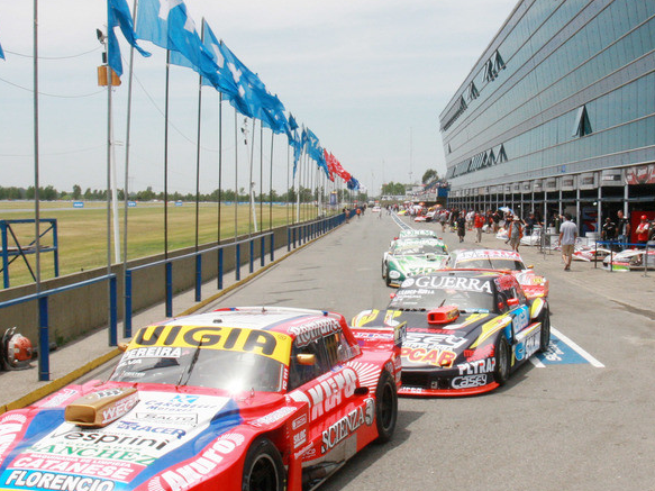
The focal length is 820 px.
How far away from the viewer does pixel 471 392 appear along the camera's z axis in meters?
9.85

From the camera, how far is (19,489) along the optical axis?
5.21m

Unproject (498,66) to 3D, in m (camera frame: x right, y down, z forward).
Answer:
(15.85, -16.53, 73.83)

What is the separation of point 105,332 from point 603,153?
3089 cm

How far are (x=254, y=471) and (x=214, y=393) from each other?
3.08 feet

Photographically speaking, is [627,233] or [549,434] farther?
[627,233]

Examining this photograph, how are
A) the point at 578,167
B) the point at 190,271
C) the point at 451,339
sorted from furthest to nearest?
1. the point at 578,167
2. the point at 190,271
3. the point at 451,339

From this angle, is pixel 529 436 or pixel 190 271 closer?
pixel 529 436

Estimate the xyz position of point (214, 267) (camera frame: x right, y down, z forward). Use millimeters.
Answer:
(-3389, 674, 25423)

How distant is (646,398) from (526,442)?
2598 millimetres

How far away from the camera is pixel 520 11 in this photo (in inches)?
2396

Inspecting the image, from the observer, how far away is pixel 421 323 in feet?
36.2

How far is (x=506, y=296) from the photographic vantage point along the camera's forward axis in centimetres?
1171

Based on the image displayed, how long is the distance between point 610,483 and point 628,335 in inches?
330

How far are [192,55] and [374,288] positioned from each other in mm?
7718

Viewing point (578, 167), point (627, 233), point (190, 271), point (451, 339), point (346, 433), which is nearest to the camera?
point (346, 433)

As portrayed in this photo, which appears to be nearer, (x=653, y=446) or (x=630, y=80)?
(x=653, y=446)

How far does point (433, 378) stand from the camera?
982 cm

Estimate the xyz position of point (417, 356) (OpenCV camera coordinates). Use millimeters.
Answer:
(1117, 1361, 9966)

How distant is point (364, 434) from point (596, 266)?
25024mm

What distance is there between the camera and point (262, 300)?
20.6m

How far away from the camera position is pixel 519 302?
12083mm

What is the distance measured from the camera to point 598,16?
40023 millimetres
